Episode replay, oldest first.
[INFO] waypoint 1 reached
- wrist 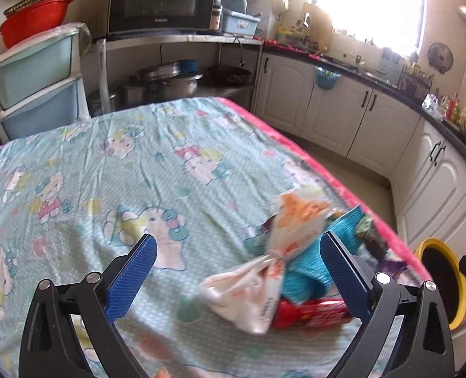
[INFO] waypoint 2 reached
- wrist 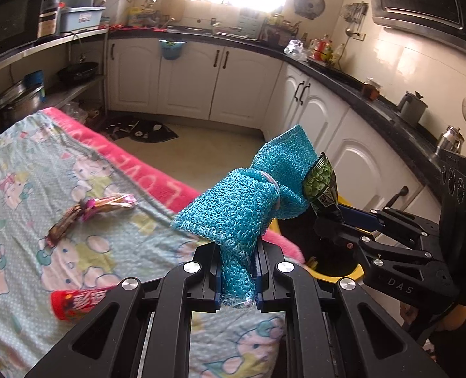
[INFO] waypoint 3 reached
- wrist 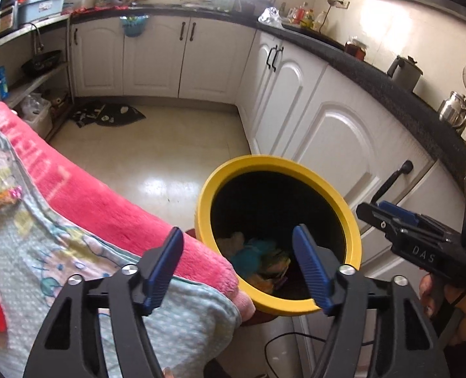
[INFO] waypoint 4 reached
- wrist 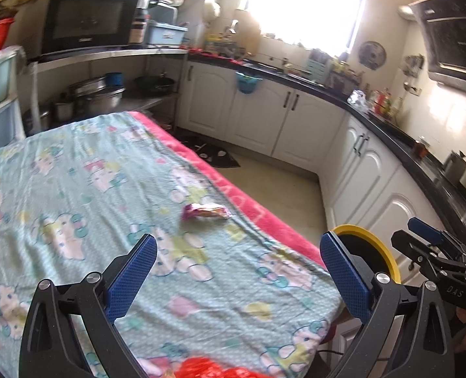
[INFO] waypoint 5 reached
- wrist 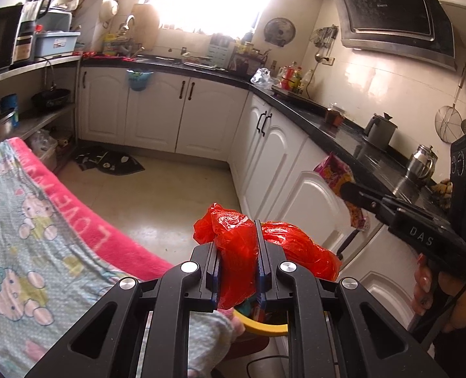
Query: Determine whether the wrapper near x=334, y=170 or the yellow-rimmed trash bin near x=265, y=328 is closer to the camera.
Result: The wrapper is in front.
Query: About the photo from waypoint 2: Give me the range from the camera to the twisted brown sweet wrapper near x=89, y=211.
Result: It's roughly 8.7 inches from the lens.
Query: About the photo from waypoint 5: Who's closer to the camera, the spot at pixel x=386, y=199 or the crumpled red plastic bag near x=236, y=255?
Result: The crumpled red plastic bag near x=236, y=255 is closest.
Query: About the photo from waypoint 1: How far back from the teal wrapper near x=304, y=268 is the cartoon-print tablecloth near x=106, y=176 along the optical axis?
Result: That's about 4.5 inches.
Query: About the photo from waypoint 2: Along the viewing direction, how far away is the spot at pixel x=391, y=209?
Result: It's roughly 6.7 inches from the lens.
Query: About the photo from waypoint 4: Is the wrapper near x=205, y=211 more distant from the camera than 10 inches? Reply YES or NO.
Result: YES
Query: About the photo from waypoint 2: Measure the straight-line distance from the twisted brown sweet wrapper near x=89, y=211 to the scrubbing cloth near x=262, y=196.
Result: It's about 9.4 inches.
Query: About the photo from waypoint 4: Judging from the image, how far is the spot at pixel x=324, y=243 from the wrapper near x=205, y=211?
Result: They're about 9.8 inches apart.
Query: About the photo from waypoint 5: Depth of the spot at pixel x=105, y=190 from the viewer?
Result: The depth is 42.6 inches.
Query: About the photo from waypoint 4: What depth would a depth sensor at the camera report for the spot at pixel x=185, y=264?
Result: Around 10.6 inches.
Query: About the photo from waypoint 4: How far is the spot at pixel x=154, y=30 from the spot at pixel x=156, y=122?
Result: Roughly 24.5 inches.
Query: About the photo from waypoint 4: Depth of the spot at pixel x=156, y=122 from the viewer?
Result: About 48.7 inches from the camera.
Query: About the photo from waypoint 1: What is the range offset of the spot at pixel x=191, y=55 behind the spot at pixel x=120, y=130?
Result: About 30.7 inches.
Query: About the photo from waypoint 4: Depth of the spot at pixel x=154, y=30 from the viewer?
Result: It's 33.6 inches away.
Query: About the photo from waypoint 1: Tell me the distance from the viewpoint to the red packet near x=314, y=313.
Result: 6.1 inches, roughly.
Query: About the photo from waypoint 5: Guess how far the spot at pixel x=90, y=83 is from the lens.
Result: 39.8 inches from the camera.
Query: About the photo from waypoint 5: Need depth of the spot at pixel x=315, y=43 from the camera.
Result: Roughly 54.4 inches from the viewpoint.
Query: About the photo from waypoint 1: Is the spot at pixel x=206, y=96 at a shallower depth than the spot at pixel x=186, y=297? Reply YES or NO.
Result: NO
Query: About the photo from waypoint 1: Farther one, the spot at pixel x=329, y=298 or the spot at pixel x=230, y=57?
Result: The spot at pixel x=230, y=57, I'd say.
